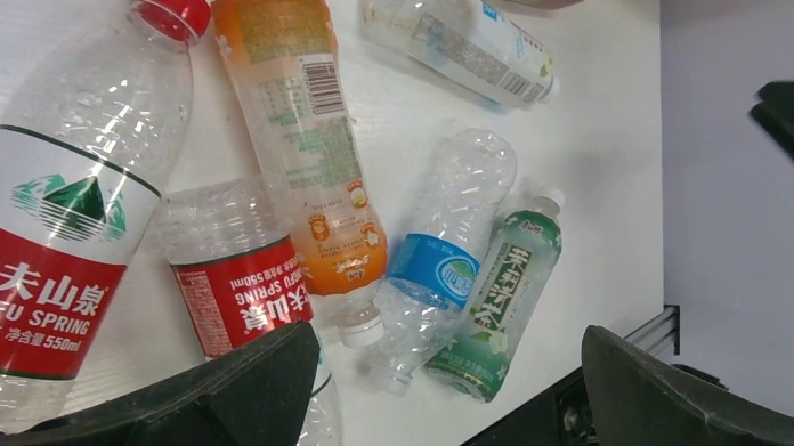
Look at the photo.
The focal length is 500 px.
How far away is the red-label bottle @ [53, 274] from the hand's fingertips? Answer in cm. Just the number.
17
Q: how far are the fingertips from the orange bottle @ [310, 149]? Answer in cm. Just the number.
18
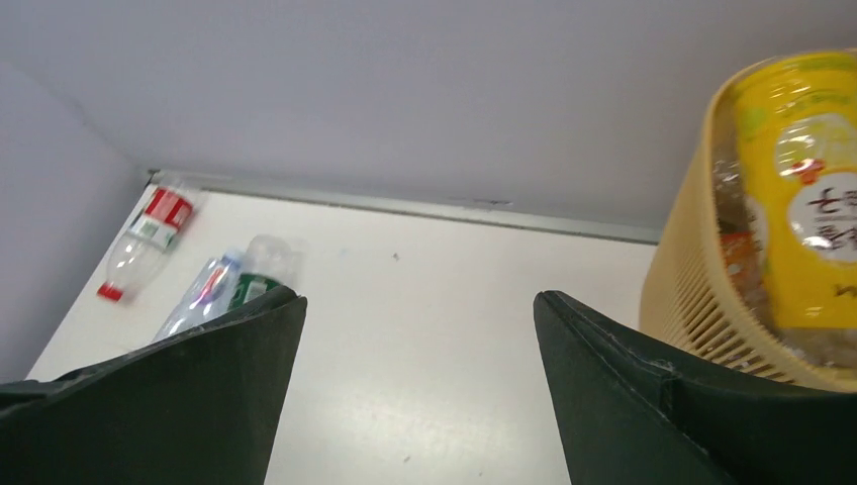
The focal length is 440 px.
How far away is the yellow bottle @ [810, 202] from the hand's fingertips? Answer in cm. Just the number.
26
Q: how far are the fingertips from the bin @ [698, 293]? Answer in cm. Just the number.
25
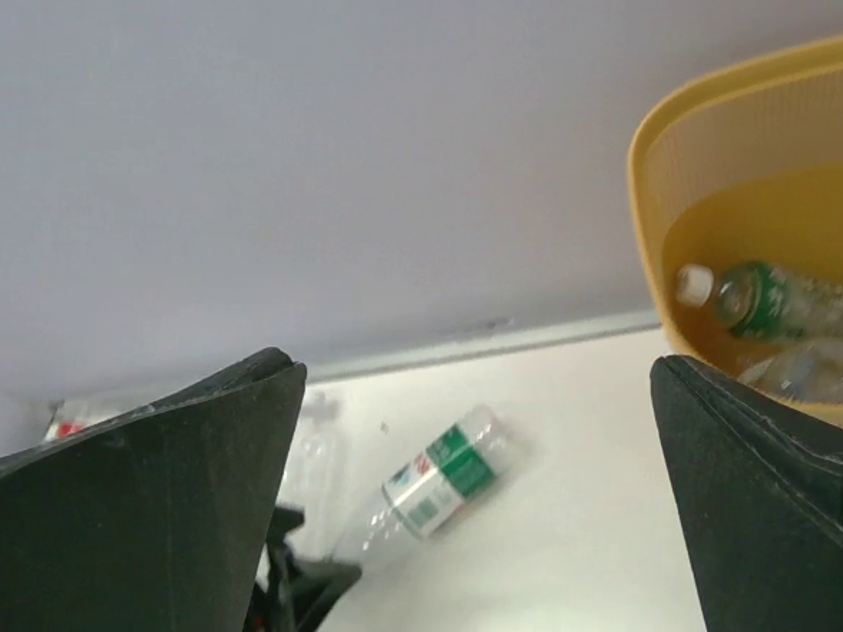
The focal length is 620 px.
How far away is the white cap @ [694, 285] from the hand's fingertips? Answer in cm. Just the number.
38
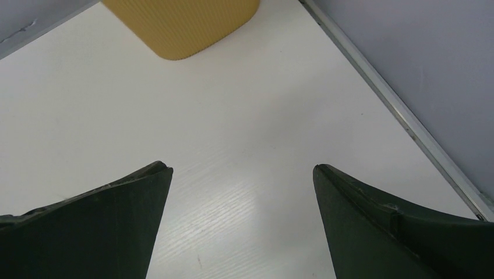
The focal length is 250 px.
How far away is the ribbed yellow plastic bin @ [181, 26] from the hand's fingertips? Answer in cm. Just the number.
25
